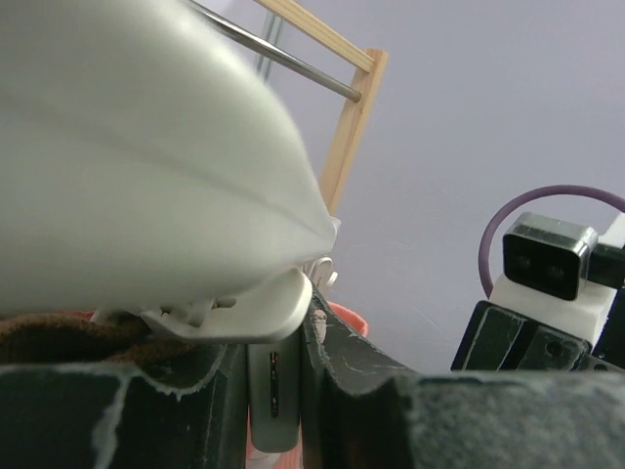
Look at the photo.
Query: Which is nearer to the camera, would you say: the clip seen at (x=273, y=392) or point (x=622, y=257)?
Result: clip seen at (x=273, y=392)
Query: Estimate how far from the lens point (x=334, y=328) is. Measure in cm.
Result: 9.8
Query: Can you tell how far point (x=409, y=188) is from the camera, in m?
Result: 0.794
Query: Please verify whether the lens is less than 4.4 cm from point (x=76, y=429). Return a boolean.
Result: True
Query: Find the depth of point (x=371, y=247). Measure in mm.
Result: 828
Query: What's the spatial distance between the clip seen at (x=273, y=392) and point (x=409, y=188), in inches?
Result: 28.5
